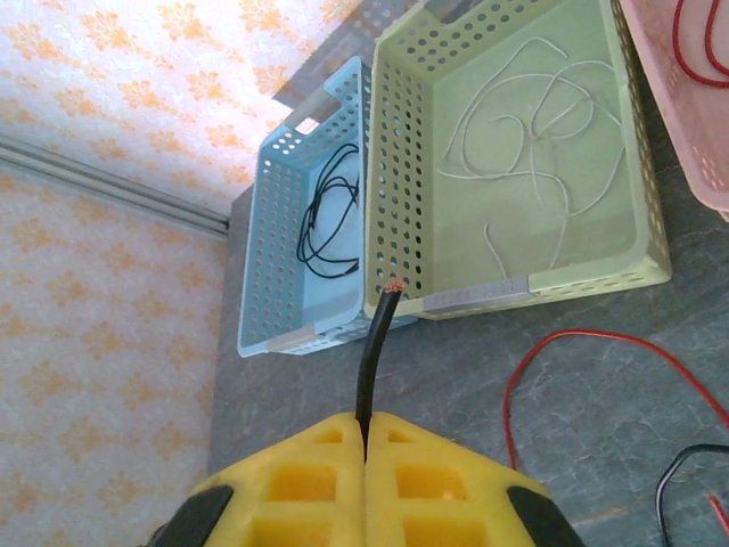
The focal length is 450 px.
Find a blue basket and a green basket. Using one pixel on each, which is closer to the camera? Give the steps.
Blue basket: pixel (297, 312), depth ≈ 55.8 cm
Green basket: pixel (428, 217), depth ≈ 43.5 cm
Depths: 43.5 < 55.8
Answer: green basket
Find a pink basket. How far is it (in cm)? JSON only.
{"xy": [695, 143], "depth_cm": 23.1}
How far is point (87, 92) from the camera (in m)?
0.60
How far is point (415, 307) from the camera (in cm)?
32.0
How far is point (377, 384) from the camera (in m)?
0.44
